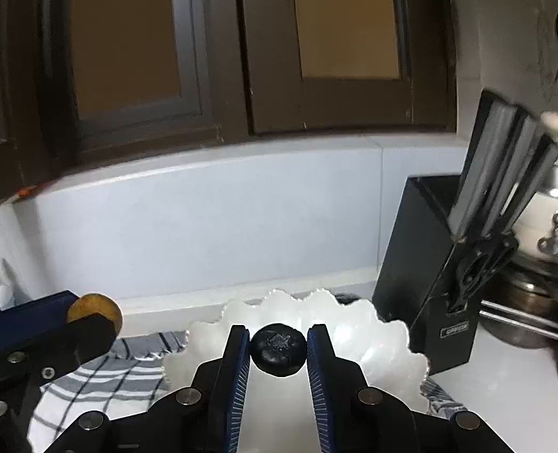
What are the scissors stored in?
The black knife block

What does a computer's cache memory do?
It keeps frequently used data close to the processor so it can be reached faster.

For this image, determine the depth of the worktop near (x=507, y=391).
300 mm

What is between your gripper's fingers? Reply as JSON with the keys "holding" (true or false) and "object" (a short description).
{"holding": true, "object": "small round dark object"}

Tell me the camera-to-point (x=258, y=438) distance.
291 mm

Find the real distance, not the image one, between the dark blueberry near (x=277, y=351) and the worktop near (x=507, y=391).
376 mm

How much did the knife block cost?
Can't tell from the photo

